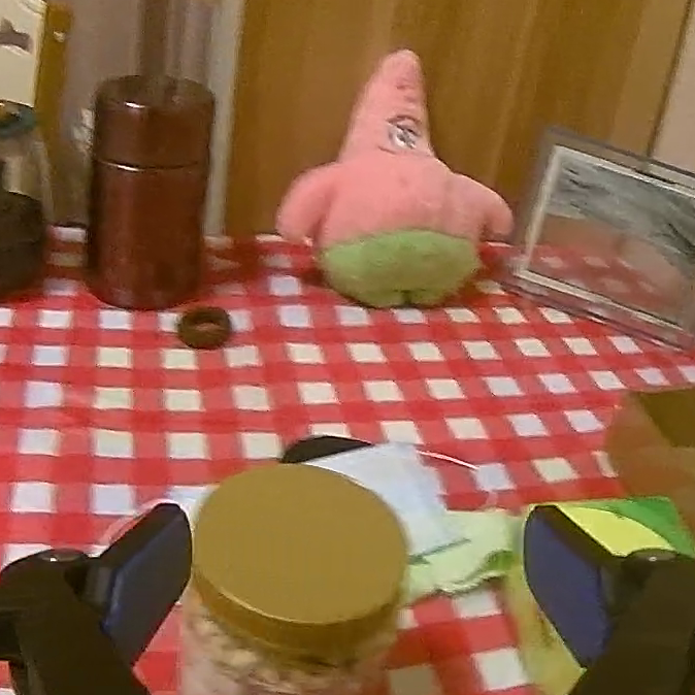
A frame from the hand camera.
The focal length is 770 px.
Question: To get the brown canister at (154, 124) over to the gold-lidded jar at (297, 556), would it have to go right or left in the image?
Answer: right

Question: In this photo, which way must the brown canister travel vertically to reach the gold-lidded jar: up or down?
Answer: down

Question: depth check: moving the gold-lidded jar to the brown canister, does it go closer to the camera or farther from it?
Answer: farther

